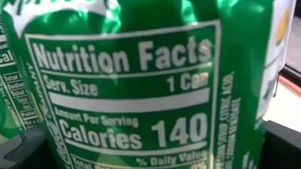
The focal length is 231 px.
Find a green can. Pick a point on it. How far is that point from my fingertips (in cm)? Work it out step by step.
Where the fingertips would meet: pixel (158, 117), depth ≈ 10.9 cm
Green can: pixel (145, 73), depth ≈ 4.7 cm
Ahead = object depth - fingertip depth = 4.7 - 10.9 = -6.2 cm
Right of the fingertips ≈ -0.9 cm
Down from the fingertips ≈ -1.9 cm
Straight-line distance = √(ahead² + right² + down²) = √((-6.2)² + (-0.9)² + (-1.9)²) = 6.5 cm
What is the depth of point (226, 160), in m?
0.06
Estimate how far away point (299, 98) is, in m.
0.38
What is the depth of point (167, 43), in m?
0.04
